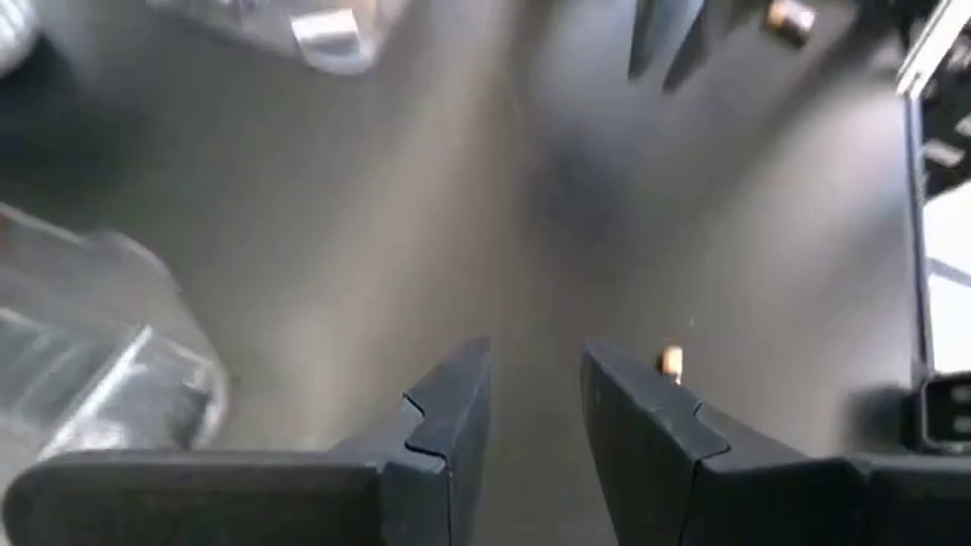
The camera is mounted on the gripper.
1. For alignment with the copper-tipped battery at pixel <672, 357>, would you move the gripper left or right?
Right
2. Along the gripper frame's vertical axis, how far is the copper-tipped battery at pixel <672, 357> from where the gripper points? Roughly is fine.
3 inches down
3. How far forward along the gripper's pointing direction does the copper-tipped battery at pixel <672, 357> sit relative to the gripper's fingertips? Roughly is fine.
6 inches
